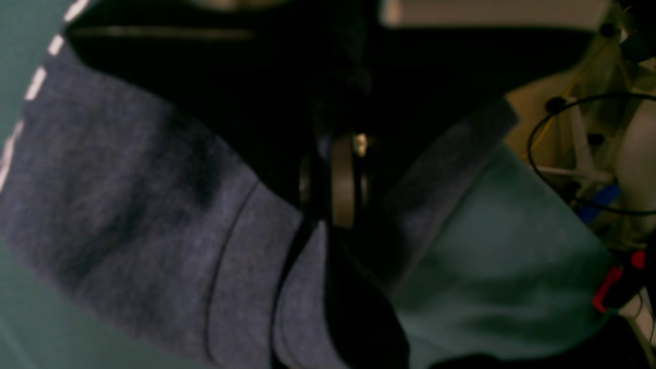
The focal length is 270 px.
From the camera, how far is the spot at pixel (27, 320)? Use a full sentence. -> Relative to the camera, the spot at pixel (27, 320) sits at a depth of 15.1 centimeters.
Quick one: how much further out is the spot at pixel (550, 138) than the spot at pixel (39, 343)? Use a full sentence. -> The depth gap between the spot at pixel (39, 343) and the farther spot at pixel (550, 138) is 127.6 centimeters.
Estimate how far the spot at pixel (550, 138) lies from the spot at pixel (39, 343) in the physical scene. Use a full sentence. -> As the crow flies, the spot at pixel (39, 343) to the spot at pixel (550, 138) is 186.2 centimeters.
